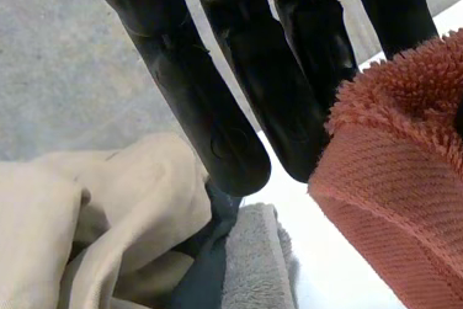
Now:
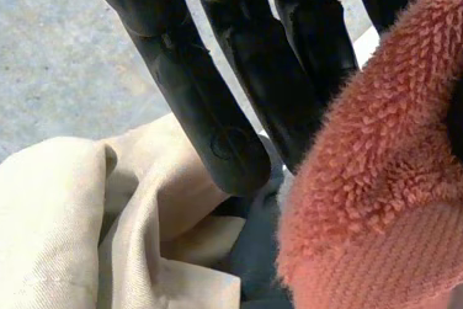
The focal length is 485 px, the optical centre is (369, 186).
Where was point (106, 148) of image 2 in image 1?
[83, 190]
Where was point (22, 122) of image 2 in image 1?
[5, 103]
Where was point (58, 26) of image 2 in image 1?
[58, 21]
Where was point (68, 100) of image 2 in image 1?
[54, 90]
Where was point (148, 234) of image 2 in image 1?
[103, 283]
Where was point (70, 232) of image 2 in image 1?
[39, 271]
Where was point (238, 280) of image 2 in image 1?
out of view
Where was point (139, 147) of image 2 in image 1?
[111, 188]
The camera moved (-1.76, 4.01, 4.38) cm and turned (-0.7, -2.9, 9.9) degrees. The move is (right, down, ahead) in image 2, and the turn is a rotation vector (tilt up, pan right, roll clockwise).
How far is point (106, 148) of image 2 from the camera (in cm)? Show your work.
Match in image 1: (83, 190)
Lens distortion: small
With the camera's turn undone = (83, 190) rotated by (0.7, 2.9, -9.9) degrees = (119, 230)
Shift in y = 230 − 148 = 82 px
Pixels from centre = 230 − 186 = 44 px
Depth = (focal length × move down − pixels from centre × move ahead) / shift = (485 × 4.01 − 44 × 4.38) / 82 = (1944.85 − 192.72) / 82 = 1752.13 / 82 = 21.4 cm
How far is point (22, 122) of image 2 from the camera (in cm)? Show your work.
Match in image 1: (5, 103)
Lens distortion: too large to triangulate
Depth by eye ≈ 54.6 cm
